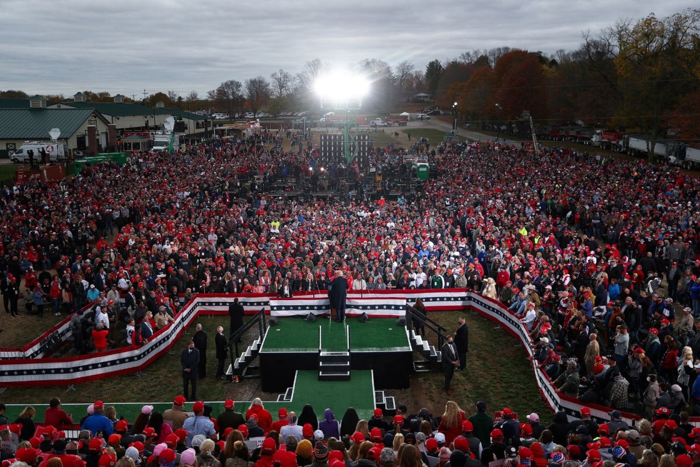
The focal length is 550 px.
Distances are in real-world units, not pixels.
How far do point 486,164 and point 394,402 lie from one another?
28740mm

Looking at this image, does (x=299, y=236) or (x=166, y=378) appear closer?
(x=166, y=378)

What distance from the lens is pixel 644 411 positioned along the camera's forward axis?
1055cm

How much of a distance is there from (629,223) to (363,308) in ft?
42.0

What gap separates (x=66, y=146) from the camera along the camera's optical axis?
165 ft

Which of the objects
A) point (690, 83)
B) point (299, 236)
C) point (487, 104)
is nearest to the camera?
point (299, 236)

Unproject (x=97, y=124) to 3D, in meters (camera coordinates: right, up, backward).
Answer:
(-25.46, 10.98, -55.69)

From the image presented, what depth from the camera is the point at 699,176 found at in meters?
37.0

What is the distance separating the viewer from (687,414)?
8516 mm

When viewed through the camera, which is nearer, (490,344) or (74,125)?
(490,344)

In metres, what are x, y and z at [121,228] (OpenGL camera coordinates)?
(-10.50, 0.23, -25.31)

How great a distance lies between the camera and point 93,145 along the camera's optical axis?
171 ft

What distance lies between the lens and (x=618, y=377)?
10297 mm

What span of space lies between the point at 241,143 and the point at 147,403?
44104 millimetres

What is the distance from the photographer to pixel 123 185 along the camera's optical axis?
32219 mm

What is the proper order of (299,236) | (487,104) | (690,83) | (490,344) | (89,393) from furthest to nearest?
1. (487,104)
2. (690,83)
3. (299,236)
4. (490,344)
5. (89,393)

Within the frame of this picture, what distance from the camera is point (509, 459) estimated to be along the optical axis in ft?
24.0

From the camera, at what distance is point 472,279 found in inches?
714

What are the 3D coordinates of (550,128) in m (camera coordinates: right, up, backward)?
(23.76, 12.42, -65.44)

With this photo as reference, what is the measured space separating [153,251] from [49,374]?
649 centimetres

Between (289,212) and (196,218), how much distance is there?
419 cm

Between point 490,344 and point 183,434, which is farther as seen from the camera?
point 490,344

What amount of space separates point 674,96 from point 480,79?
3737 cm
